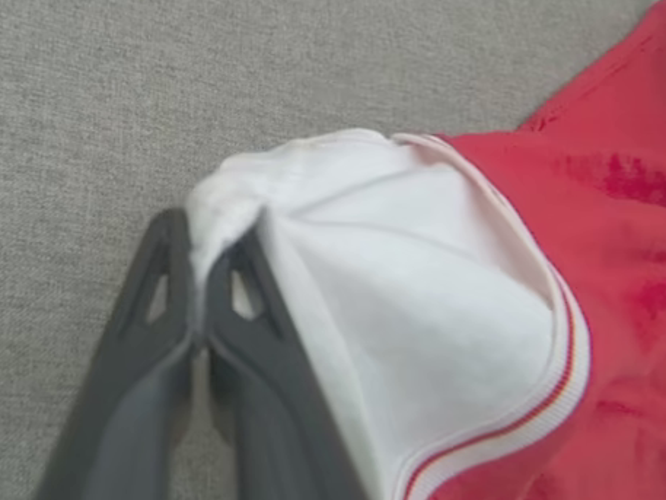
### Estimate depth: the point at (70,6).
208 mm

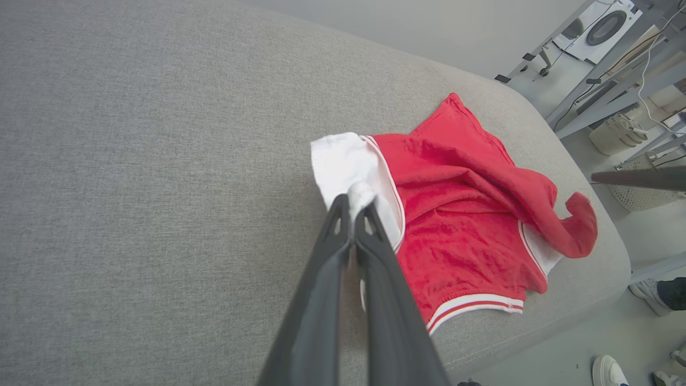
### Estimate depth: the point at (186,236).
189 mm

